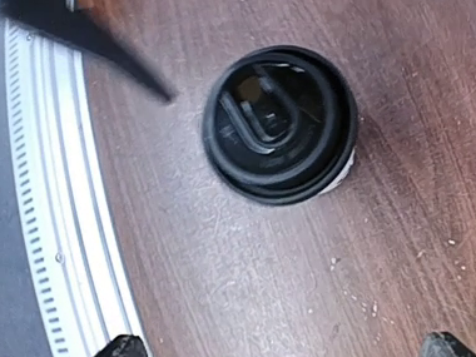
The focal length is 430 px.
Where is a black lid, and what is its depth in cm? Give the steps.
Pixel: (278, 122)
Opposite edges: (231, 184), (330, 64)
Apparent span = √((330 - 231)² + (184 - 64)²) = 156 px
Real span ≈ 8.2 cm
Distance from the camera = focal length × real span / apparent span = 430 × 8.2 / 156 = 22.6 cm
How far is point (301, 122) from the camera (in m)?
0.215
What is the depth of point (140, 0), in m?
0.421
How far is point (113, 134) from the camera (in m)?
0.395
